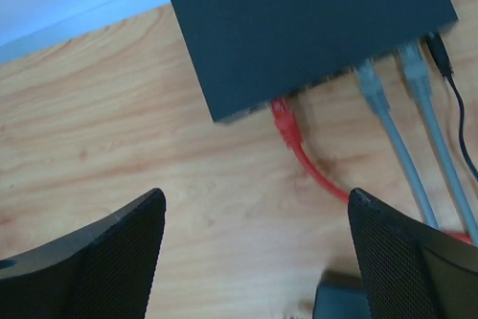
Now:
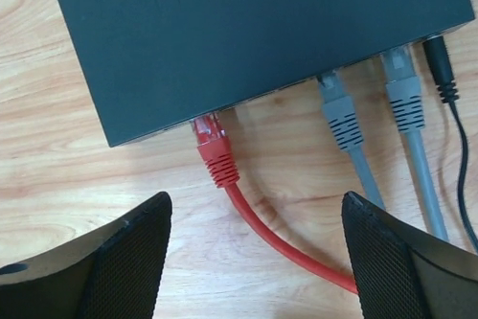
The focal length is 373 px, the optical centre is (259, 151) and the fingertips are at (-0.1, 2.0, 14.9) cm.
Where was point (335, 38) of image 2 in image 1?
[366, 39]
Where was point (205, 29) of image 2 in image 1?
[277, 39]
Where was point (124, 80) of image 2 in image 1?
[224, 76]
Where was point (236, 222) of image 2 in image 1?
[300, 179]
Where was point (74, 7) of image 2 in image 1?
[190, 30]
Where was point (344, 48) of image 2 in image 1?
[372, 45]
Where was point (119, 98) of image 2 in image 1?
[220, 87]
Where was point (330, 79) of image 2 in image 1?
[364, 68]
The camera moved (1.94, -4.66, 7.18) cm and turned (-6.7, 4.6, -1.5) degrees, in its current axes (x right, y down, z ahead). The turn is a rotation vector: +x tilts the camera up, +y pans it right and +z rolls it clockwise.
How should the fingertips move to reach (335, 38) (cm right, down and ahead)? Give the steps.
Same point in image 1: (366, 39)
Lens distortion: small
With the camera's turn undone = (366, 39) rotated by (6.7, -4.6, 1.5) degrees = (342, -5)
Shift in y = -5 − 38 = -43 px
Pixels from centre = -5 − 151 = -156 px
Depth = (focal length × move down − pixels from centre × move ahead) ÷ shift = (373 × (-4.66) − (-156) × 7.18) ÷ (-43) = (-1738.18 − (-1120.08)) ÷ (-43) = -618.1 ÷ (-43) = 14.4 cm
Right of the camera = (x − centre x) × depth ÷ focal length = (335 − 259) × 14.4 ÷ 373 = 2.9 cm
Down from the camera = (y − centre y) × depth ÷ focal length = (38 − 151) × 14.4 ÷ 373 = -4.4 cm
Offset = (right, down, depth) − fingertips = (2.9, -4.4, 14.4) − (-0.1, 2.0, 14.9) = (3.0, -6.4, -0.5) cm
Between the fingers? no
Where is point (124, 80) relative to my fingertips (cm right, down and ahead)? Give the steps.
Same point in image 1: (224, 76)
Lens distortion: small
With the camera's turn undone = (224, 76) rotated by (6.7, -4.6, 1.5) degrees = (195, 27)
Shift in x = 195 − 124 = 71 px
Pixels from centre = 195 − 259 = -64 px
Depth = (focal length × move right − pixels from centre × move ahead) ÷ shift = (373 × 1.94 − (-64) × 7.18) ÷ 71 = (723.62 − (-459.52)) ÷ 71 = 1183.14 ÷ 71 = 16.7 cm
Right of the camera = (x − centre x) × depth ÷ focal length = (124 − 259) × 16.7 ÷ 373 = -6.0 cm
Down from the camera = (y − centre y) × depth ÷ focal length = (80 − 151) × 16.7 ÷ 373 = -3.2 cm
Offset = (right, down, depth) − fingertips = (-6.0, -3.2, 16.7) − (-0.1, 2.0, 14.9) = (-5.9, -5.2, 1.8) cm
Between the fingers? no
